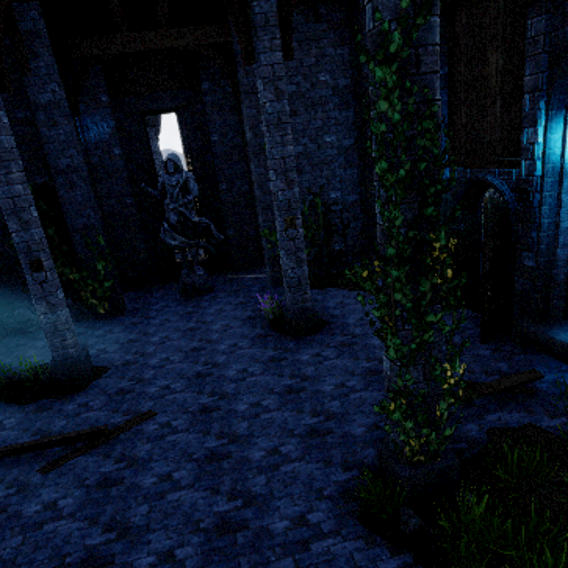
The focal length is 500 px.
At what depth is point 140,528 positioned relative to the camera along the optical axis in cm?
554

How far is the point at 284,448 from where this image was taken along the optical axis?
6.78m

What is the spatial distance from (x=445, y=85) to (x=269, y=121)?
12.0 feet

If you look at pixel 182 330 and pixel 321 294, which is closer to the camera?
pixel 182 330

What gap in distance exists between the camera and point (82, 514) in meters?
5.94

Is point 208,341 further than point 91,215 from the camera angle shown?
No

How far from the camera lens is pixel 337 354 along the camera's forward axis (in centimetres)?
977

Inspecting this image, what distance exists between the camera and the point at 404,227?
15.2 ft

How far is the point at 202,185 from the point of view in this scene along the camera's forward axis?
1760 centimetres

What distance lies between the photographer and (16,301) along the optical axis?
1420 centimetres

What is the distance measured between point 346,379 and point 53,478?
4857mm

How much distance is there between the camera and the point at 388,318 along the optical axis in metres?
4.94

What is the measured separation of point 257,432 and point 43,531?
3068 mm

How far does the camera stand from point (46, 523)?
5.86 meters

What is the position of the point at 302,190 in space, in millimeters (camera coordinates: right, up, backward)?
(554, 2640, -15319)

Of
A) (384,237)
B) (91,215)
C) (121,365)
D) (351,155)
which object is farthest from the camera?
(351,155)

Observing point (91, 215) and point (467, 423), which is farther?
point (91, 215)

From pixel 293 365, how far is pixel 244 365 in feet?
3.33

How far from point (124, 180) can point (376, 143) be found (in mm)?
13661

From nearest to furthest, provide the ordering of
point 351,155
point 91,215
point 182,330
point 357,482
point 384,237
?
point 384,237, point 357,482, point 182,330, point 91,215, point 351,155

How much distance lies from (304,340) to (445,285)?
6.25 meters

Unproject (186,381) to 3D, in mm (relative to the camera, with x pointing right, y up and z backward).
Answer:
(-1871, -1906, -9488)

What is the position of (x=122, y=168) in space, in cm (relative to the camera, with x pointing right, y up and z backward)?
(-511, 353, -1668)
